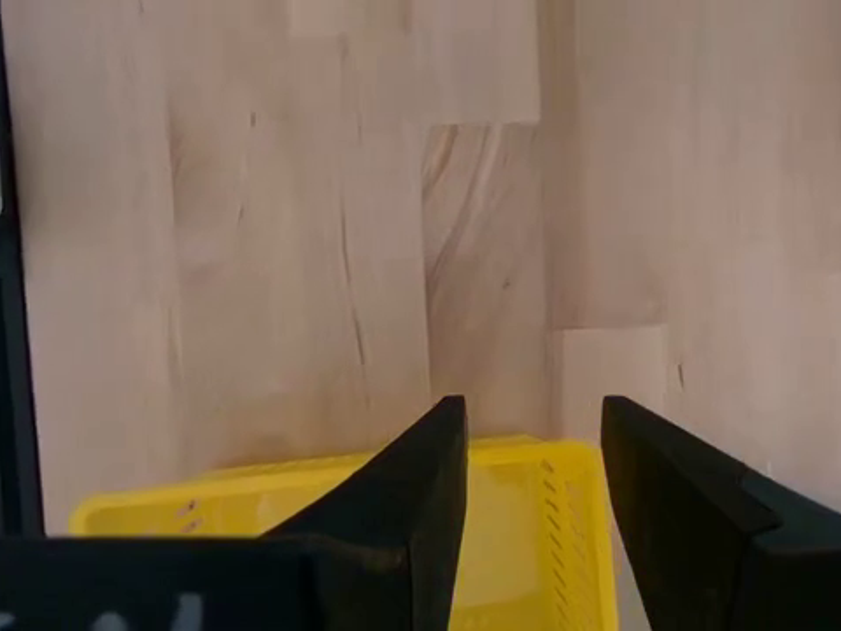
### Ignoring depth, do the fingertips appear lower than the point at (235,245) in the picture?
Yes.

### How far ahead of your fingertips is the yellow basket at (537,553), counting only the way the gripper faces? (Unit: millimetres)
About 78 millimetres.

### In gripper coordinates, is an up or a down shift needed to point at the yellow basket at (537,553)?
Down.

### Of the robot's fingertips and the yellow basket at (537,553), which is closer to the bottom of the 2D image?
The yellow basket at (537,553).

